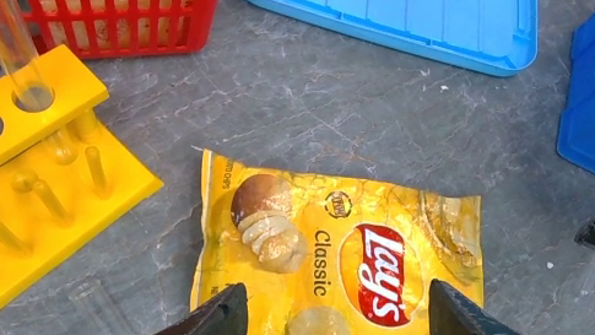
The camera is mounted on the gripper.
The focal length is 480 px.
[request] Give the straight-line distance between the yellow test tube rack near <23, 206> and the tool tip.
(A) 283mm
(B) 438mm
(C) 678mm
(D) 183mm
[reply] A
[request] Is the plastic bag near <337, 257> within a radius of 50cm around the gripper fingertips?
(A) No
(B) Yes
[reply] B
